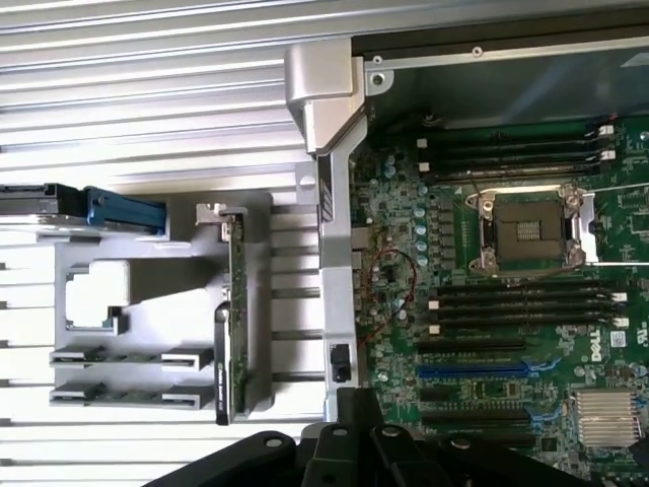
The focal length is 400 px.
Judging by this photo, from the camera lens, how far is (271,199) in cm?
38.4

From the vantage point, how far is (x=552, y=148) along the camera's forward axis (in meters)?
0.339

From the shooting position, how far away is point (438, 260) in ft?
1.145

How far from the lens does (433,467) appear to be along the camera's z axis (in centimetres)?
8.7

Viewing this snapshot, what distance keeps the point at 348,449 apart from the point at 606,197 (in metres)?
0.348

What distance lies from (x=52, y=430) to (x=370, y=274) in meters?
0.360

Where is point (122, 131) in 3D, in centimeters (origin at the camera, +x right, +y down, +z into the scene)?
(-20.4, -11.8, 40.1)

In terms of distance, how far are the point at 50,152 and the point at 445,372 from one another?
44.3cm

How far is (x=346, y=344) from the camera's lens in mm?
205

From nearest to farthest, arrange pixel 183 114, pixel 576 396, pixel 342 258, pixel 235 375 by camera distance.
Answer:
1. pixel 342 258
2. pixel 235 375
3. pixel 576 396
4. pixel 183 114

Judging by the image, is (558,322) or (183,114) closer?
(558,322)

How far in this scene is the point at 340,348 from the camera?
20.5 centimetres

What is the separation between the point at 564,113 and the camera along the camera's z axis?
320mm

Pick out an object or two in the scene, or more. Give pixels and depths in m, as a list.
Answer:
- metal bracket (210, 213): 0.259 m
- slatted aluminium desk (153, 82): 0.400 m
- open grey metal computer case (321, 82): 0.208 m
- square silver processor socket (527, 228): 0.341 m
- green motherboard (406, 254): 0.352 m
- grey plastic holder (171, 274): 0.311 m

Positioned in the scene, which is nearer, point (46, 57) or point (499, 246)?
point (499, 246)

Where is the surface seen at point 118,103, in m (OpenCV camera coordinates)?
(-0.209, -0.147, 0.403)

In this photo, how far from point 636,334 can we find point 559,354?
65mm

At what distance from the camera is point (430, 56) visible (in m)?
0.202
